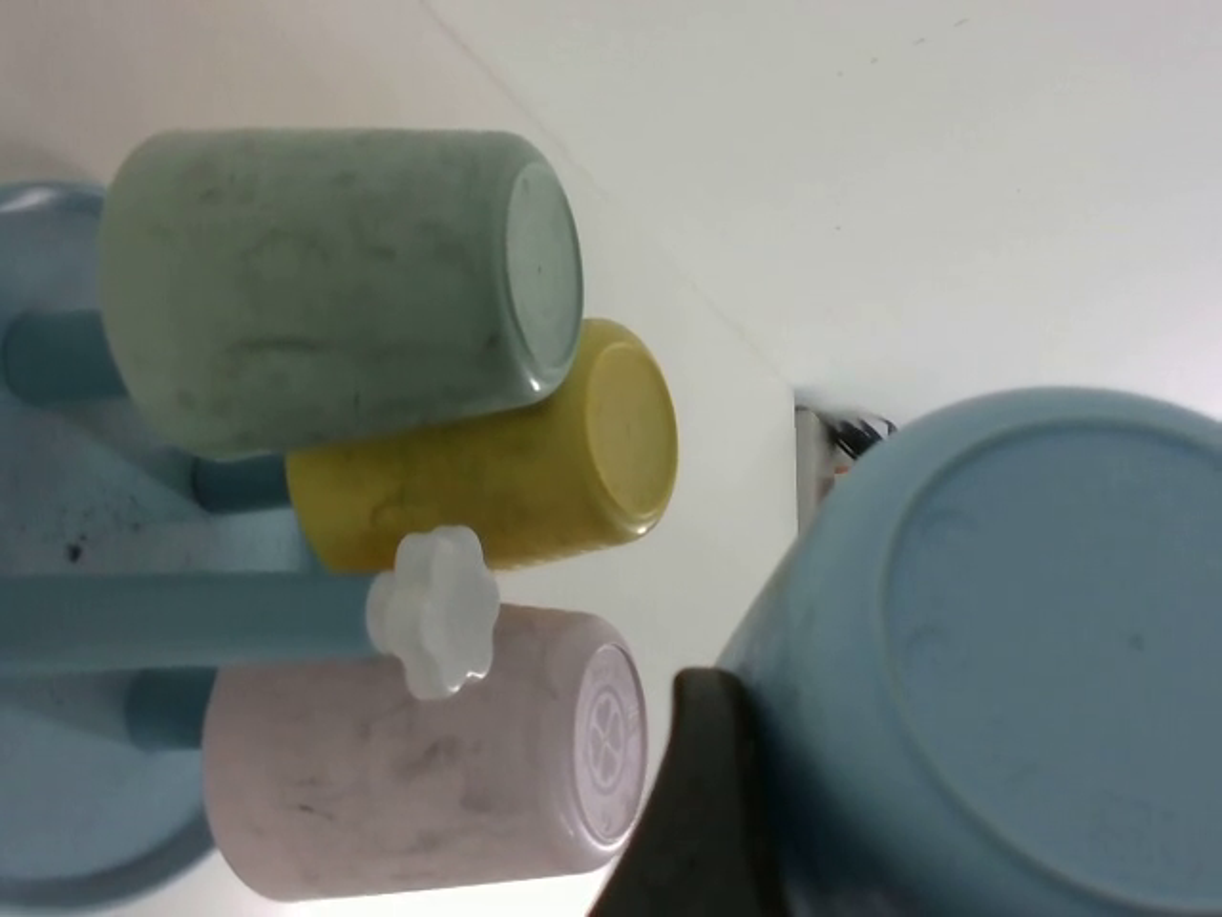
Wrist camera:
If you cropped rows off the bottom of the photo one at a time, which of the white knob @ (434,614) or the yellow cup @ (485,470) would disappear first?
The white knob.
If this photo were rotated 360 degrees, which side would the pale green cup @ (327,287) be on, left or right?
Left.
